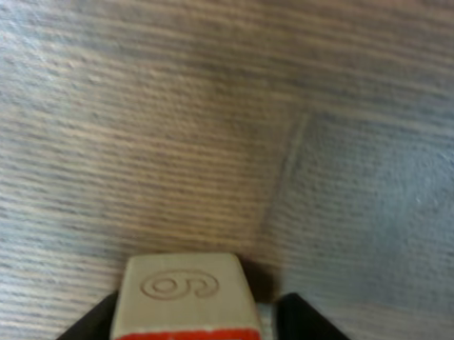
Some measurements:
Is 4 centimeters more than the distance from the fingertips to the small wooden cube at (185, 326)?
Yes.

